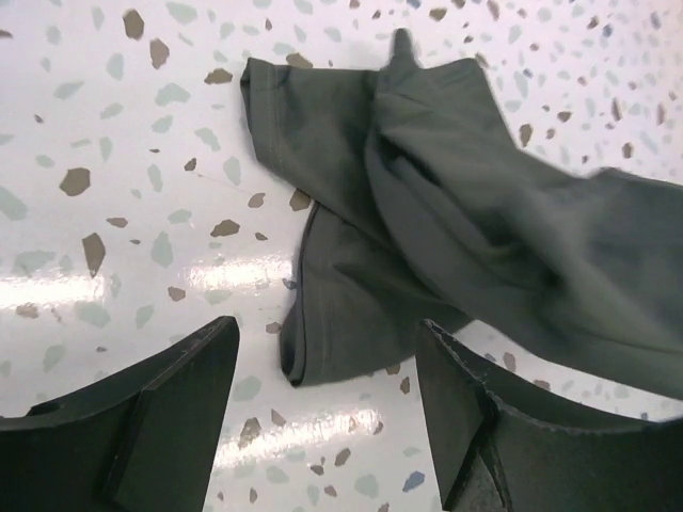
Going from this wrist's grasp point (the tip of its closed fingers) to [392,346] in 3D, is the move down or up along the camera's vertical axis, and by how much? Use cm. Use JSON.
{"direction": "down", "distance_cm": 3.9}

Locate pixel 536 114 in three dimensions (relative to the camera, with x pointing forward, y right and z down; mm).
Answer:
(395, 180, -139)

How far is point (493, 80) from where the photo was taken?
0.38 metres

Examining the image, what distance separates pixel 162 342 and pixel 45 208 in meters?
0.10

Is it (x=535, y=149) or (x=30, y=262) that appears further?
(x=535, y=149)

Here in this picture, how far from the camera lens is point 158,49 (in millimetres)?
275

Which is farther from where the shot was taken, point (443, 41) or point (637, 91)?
point (637, 91)

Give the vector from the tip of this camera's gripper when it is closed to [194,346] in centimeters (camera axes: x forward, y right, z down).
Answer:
(-3.7, -3.3, -0.1)

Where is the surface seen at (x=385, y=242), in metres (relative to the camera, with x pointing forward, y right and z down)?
(0.303, 0.027, -0.012)

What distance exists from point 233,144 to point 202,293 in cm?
10.4

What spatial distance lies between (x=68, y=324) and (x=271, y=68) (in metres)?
0.21

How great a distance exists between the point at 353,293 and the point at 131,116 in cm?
18.7

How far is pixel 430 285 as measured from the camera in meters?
0.27

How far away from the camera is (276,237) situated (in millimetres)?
289

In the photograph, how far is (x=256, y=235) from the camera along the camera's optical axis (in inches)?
11.20

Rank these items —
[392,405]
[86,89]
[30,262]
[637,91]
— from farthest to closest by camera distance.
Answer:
[637,91]
[392,405]
[86,89]
[30,262]

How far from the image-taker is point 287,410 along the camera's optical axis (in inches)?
10.92

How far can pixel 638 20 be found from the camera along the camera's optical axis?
0.47m

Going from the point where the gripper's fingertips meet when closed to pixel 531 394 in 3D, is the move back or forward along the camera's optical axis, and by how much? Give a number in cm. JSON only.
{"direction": "back", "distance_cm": 6.6}

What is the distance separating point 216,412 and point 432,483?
0.24 metres

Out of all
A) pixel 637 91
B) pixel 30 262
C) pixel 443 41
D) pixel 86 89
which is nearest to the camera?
pixel 30 262

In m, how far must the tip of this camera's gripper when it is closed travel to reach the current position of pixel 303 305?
0.14

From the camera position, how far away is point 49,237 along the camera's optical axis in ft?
0.79

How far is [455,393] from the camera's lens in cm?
9.7

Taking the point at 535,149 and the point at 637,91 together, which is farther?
the point at 637,91

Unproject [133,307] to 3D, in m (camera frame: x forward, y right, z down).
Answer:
(0.252, -0.131, 0.029)
